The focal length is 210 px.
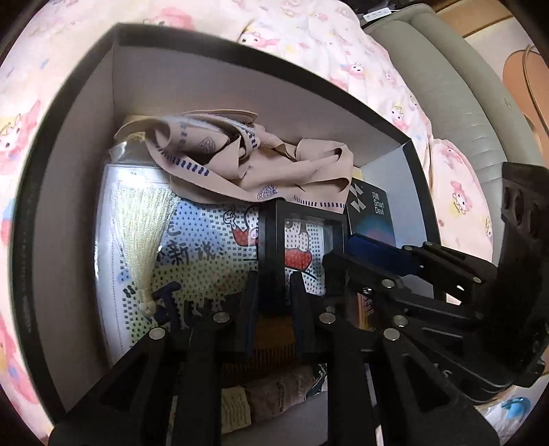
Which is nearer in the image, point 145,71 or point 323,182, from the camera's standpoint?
point 145,71

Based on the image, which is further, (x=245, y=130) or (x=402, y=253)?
(x=402, y=253)

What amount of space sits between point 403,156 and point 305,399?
25.9cm

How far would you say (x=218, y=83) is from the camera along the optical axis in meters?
0.11

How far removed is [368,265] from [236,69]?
14.1cm

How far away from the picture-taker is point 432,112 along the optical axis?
55.3 centimetres

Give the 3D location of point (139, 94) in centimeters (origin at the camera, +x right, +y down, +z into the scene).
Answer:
(-8.5, -8.1, 9.4)

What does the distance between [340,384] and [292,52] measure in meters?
0.35

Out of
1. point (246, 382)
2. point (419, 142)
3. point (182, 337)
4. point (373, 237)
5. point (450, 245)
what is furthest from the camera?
point (419, 142)

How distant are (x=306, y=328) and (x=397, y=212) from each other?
0.21m

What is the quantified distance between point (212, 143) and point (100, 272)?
0.280ft

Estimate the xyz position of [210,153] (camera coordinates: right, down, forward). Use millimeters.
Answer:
(-30, -33, 92)

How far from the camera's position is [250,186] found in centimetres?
11.6

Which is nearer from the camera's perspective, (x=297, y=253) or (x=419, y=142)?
(x=297, y=253)

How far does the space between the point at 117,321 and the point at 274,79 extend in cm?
16.6

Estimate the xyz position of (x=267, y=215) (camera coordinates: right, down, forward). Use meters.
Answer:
(-0.004, -0.004, 0.129)

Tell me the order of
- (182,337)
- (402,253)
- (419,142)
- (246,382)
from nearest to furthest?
(182,337), (246,382), (402,253), (419,142)

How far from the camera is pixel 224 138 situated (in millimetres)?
93

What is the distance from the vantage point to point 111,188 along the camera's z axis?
8.7 centimetres

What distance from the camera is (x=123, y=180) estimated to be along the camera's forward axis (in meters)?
0.09

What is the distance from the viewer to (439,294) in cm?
15.1

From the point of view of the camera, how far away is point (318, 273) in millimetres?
148

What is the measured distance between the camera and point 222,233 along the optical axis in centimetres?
12.1
